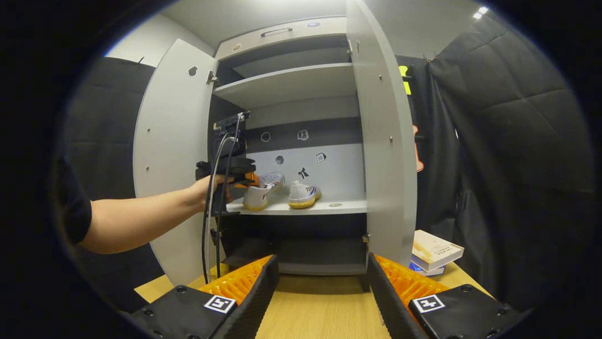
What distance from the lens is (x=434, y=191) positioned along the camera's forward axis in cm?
77.1

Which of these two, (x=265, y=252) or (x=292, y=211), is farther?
(x=265, y=252)

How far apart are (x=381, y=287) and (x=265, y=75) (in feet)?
1.977

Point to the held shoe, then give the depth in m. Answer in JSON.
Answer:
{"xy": [261, 190], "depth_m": 0.473}

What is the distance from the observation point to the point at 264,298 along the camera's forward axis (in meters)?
0.090

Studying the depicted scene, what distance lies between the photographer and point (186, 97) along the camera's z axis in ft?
1.335

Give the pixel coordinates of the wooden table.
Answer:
(318,325)

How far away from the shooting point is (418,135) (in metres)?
0.821

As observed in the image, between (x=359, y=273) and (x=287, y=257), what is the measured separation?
0.227m

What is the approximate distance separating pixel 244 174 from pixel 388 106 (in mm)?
352

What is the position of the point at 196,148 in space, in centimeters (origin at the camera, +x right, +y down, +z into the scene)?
(-31.2, -7.4, 47.2)

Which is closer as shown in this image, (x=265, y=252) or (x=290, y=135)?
(x=265, y=252)

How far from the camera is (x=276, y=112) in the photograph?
0.746 metres

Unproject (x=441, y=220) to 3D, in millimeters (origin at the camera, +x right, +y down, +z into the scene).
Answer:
(774, 312, 736)

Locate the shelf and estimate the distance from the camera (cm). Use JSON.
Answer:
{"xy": [334, 207], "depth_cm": 45.3}

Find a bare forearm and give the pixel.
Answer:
[137, 220]

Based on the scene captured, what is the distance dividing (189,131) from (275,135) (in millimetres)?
381

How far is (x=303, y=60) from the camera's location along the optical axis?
23.32 inches

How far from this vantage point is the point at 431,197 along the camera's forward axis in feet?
2.541

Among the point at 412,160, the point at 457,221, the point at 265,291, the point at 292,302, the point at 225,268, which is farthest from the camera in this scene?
the point at 457,221

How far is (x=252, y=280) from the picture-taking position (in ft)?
0.316
